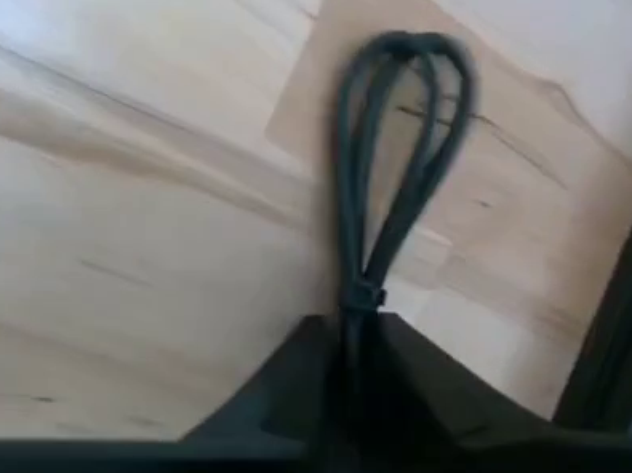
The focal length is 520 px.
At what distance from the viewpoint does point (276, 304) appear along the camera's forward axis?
0.085 metres

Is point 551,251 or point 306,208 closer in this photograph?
point 306,208

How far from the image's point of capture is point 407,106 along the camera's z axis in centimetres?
9.1

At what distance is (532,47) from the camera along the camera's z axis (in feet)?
0.328

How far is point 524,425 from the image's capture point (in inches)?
2.47

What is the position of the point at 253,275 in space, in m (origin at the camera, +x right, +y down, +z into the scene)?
(-0.010, 0.006, 0.083)

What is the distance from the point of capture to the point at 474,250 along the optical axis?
0.100m

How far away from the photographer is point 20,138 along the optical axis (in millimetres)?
69

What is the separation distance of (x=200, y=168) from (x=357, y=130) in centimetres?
2.7

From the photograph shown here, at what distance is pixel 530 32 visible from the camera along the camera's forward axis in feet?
0.326

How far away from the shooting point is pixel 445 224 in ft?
0.318

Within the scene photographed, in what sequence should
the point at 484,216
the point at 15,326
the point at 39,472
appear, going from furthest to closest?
1. the point at 484,216
2. the point at 15,326
3. the point at 39,472

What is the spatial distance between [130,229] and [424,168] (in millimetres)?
51

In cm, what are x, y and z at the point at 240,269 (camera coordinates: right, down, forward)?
(-1.2, 0.5, 8.2)

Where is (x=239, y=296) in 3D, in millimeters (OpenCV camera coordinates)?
(-12, 10, 83)

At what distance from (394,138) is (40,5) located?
0.187 ft

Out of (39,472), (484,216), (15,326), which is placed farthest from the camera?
(484,216)

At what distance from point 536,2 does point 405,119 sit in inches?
1.42

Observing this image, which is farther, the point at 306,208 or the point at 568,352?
the point at 568,352

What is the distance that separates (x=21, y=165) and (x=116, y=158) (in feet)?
0.041

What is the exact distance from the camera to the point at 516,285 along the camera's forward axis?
0.349 feet

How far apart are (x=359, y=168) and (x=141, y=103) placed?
0.035 metres

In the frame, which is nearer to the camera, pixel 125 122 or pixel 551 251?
pixel 125 122
